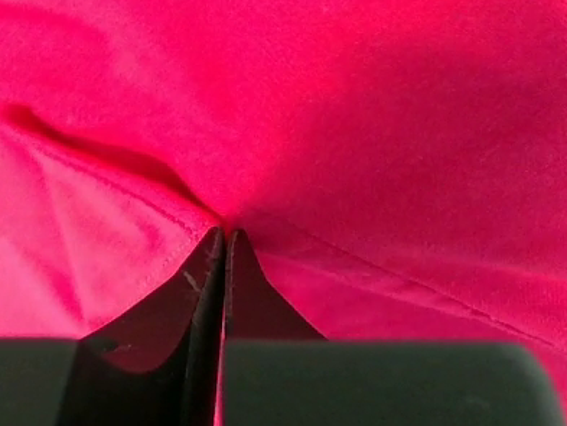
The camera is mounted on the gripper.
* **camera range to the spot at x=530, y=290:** 159 mm.
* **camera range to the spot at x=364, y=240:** 155 mm.
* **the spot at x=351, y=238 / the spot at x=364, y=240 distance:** 3 mm.
